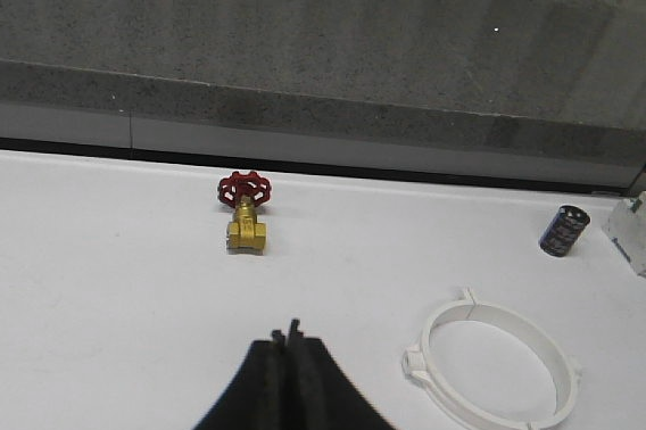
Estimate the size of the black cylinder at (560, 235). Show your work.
Physical span ≈ 5.4 cm
Edge pixels: (549, 254), (578, 208)
Span in the image = √((578 - 549)² + (254 - 208)²) = 54 px
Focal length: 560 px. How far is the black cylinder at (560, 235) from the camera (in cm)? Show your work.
Depth = focal length × physical span / span in the image = 560 × 5.4 / 54 = 56.0 cm
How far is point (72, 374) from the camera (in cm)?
39.5
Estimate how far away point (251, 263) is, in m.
0.505
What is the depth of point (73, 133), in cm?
57.3
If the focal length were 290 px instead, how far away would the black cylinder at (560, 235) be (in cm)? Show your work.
Depth = focal length × physical span / span in the image = 290 × 5.4 / 54 = 29.0 cm
